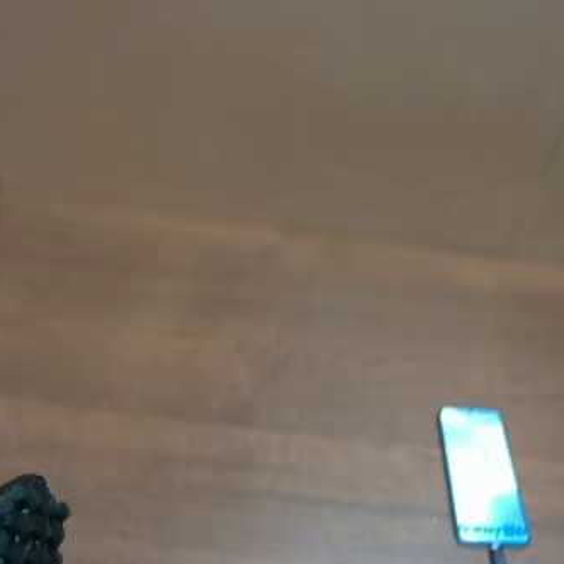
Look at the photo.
Depth to the phone, please.
Options: 0.60 m | 1.20 m
-> 0.60 m
The phone, length end to end?
Options: 0.04 m | 0.08 m | 0.16 m
-> 0.16 m
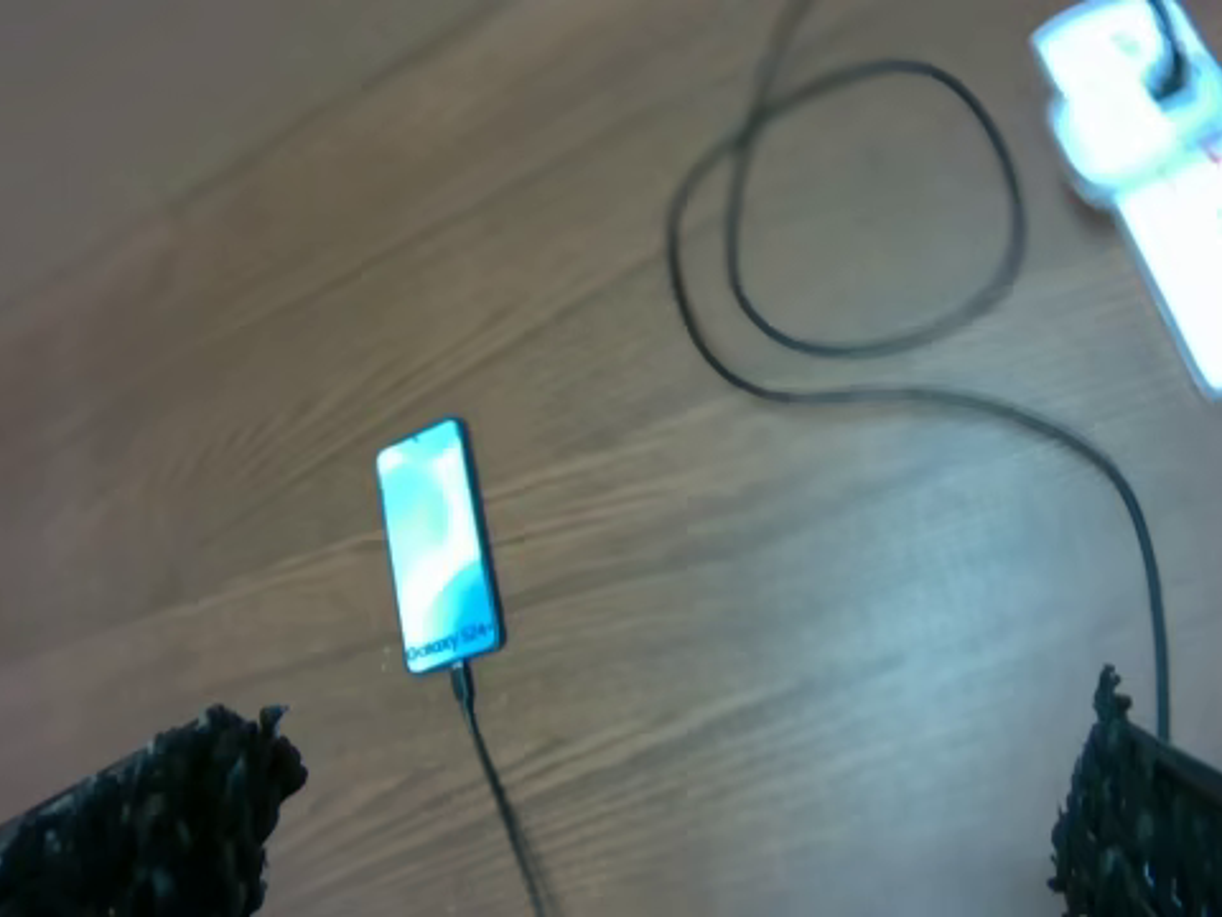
Depth to the phone, please.
Options: 0.53 m | 0.89 m | 2.50 m | 1.49 m
-> 0.53 m
